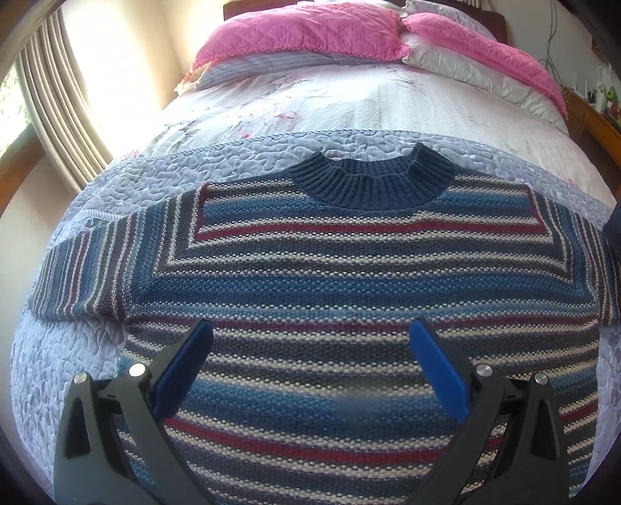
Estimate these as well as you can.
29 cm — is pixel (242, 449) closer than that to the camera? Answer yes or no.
Yes
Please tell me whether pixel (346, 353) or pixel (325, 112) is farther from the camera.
Pixel (325, 112)
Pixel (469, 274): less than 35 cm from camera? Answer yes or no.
Yes
